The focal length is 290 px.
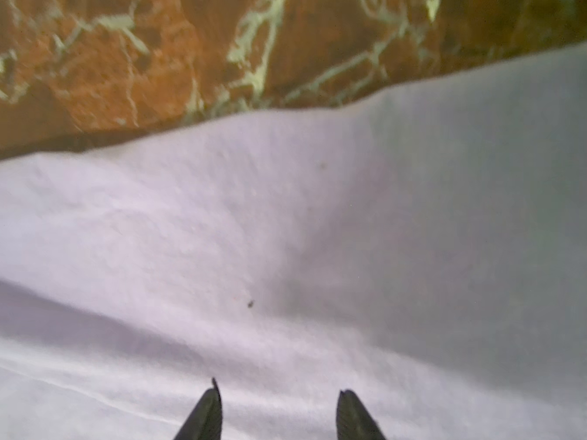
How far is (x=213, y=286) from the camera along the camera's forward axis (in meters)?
0.13

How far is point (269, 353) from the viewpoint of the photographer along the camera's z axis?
0.412 feet

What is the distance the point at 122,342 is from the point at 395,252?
133mm

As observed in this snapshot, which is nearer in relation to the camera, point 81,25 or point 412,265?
point 412,265

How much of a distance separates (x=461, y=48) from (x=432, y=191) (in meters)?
0.04

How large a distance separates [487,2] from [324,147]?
2.52 inches

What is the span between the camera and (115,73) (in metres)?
0.13

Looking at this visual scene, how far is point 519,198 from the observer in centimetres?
10.1

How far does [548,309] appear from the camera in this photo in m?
0.10

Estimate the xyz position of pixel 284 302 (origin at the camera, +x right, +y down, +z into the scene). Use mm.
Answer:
(-4, 32, 122)

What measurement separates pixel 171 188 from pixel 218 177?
0.073 feet

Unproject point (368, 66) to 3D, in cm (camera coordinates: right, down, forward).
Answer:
(2.6, -5.0, 10.8)

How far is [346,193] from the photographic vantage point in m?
0.11

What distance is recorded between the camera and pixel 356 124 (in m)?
0.11

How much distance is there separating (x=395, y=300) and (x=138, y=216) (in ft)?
0.37

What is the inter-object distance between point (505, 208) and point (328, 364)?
8.3 cm

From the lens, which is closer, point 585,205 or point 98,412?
point 585,205

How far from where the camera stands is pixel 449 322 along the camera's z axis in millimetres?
109

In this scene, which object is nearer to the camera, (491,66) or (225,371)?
(491,66)

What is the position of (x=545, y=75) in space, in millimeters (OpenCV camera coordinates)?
(77, -41, 97)

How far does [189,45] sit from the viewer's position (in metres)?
0.12
